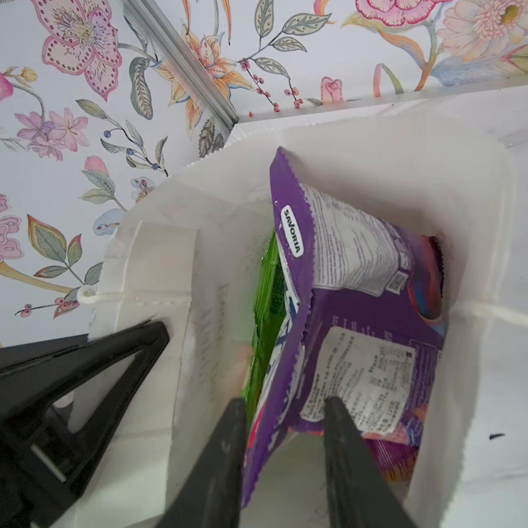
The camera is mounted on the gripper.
Left or right: which way must the jaws travel to line up with the purple packet near (368, 251)?
Answer: right
Depth estimate for the purple packet near (368, 251), please. Give it in mm.
Answer: 148
How far up or down in the gripper frame must the TCP shift to be aligned with the purple packet near (368, 251) in mm? Use signs: + is down.
Answer: -14
